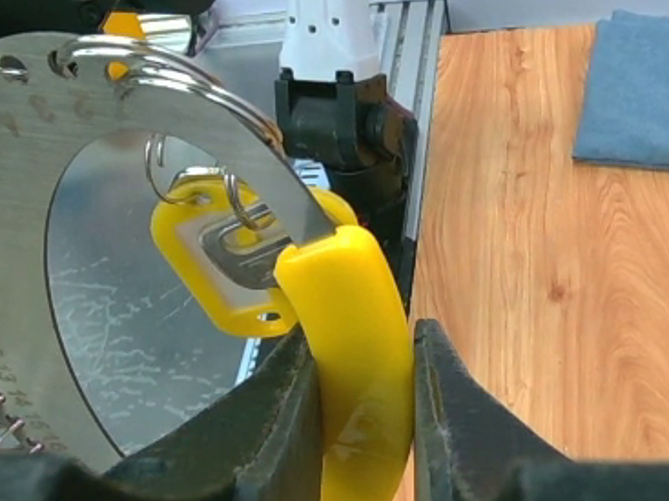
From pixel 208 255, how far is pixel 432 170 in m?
0.557

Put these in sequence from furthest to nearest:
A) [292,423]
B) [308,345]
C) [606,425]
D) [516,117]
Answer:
[516,117]
[606,425]
[308,345]
[292,423]

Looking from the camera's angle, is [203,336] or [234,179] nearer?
[234,179]

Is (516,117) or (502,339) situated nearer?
(502,339)

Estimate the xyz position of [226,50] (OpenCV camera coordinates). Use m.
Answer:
(-0.126, -0.239, 0.858)

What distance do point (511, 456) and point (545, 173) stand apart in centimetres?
57.3

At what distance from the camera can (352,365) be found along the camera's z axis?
0.115 meters

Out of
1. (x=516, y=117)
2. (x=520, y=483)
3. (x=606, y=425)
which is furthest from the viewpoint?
(x=516, y=117)

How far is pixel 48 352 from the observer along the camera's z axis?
0.470 feet

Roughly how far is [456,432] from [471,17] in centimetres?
80.9

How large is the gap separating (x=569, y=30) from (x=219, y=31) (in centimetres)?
41.8

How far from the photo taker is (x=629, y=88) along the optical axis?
633mm

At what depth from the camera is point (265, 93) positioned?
2.583 feet

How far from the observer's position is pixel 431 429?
0.089m

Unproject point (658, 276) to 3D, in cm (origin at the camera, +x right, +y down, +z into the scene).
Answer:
(25.0, 2.0, 52.4)

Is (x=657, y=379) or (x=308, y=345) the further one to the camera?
(x=657, y=379)

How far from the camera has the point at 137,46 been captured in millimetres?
96

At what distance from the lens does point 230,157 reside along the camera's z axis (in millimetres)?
99

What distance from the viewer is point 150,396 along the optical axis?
0.574 meters

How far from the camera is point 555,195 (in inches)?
23.55

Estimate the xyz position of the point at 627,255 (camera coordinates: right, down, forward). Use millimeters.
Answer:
(232, 4, 541)

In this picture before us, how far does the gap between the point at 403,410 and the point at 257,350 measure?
486 mm

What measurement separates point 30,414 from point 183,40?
2.619 ft
